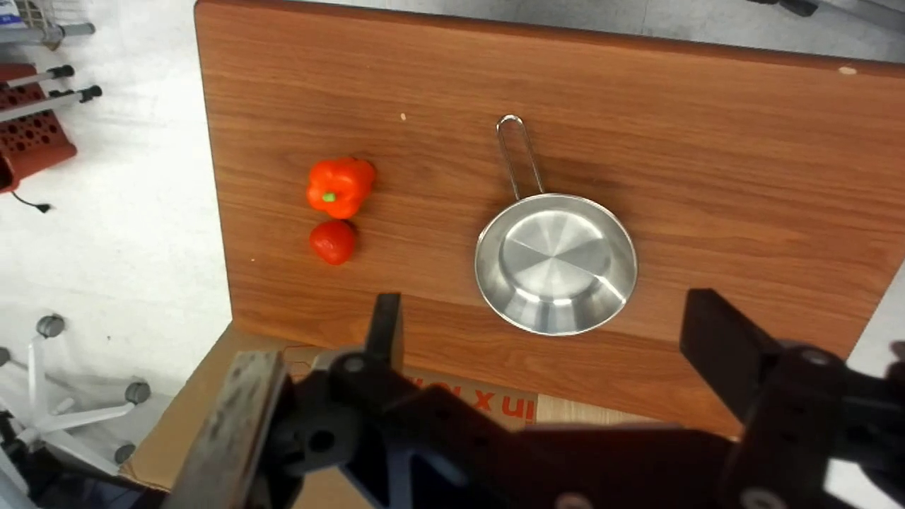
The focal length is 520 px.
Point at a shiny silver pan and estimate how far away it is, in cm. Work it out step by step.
Position in the image: (554, 265)
Edge pixels: (480, 292), (578, 196)
Apparent size = √((578 - 480)² + (292 - 196)²) = 137 px
Real size ≈ 12.0 cm
Depth = focal length · real size / apparent size = 520 · 12.0 / 137 = 45.5 cm
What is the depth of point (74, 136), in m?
1.40
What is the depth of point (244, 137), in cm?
47.8
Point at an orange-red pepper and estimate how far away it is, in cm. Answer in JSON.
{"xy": [339, 185], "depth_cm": 40.8}
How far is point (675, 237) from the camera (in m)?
0.43
